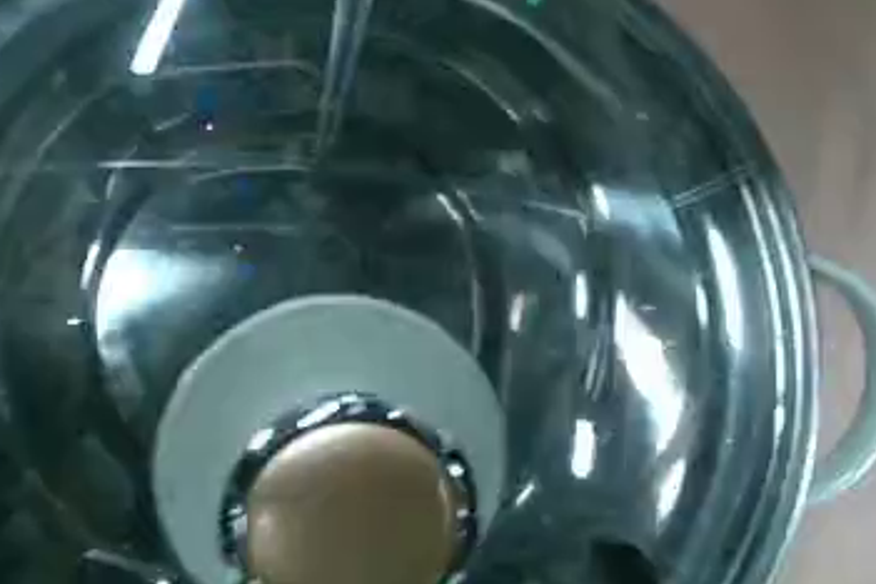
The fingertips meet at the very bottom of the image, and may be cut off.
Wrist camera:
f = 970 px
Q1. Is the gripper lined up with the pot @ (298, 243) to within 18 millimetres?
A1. No

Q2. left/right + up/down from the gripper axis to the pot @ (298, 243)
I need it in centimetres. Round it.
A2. Left: 1 centimetre, up: 4 centimetres

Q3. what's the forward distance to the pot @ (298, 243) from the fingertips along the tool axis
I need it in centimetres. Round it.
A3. 8 centimetres

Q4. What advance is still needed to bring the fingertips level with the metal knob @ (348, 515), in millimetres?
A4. 7 millimetres

